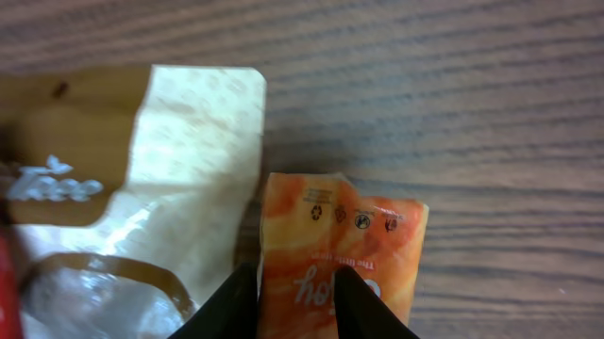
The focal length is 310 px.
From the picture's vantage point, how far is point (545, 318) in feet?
0.366

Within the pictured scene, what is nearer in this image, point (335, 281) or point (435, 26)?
point (335, 281)

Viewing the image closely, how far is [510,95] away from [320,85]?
7.1 centimetres

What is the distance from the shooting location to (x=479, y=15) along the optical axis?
11.5 centimetres

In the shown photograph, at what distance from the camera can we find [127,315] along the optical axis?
9.8 cm

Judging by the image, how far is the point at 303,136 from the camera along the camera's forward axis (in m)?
0.118

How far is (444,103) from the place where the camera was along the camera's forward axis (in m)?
0.115

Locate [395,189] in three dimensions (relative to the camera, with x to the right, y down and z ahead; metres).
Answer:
(0.036, 0.008, 0.116)

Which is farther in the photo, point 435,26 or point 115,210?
point 435,26

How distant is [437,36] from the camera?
11.5cm

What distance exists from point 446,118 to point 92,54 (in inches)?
5.63

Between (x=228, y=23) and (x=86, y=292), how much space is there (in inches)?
4.18

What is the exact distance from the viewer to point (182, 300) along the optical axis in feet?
0.355

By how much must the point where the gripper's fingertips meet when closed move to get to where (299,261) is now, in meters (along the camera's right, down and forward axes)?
(0.000, -0.009, -0.009)

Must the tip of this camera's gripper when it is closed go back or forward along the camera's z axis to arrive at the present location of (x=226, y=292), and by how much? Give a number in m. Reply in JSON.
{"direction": "back", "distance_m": 0.022}

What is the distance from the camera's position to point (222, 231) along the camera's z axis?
0.112 meters

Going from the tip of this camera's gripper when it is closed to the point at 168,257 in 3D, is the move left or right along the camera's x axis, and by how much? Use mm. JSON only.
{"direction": "left", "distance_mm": 43}

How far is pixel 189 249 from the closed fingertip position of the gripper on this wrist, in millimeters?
40

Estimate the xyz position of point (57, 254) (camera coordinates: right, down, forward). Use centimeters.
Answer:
(-7.4, 2.6, 9.2)

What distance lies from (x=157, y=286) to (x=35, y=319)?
0.036 metres

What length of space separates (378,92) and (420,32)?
1.10 inches

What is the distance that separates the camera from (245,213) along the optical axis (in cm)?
11.9

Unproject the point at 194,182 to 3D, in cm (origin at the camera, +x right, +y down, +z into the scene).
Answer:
(-3.5, 0.5, 10.3)

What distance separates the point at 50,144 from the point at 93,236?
0.042 m

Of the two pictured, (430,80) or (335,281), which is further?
(430,80)
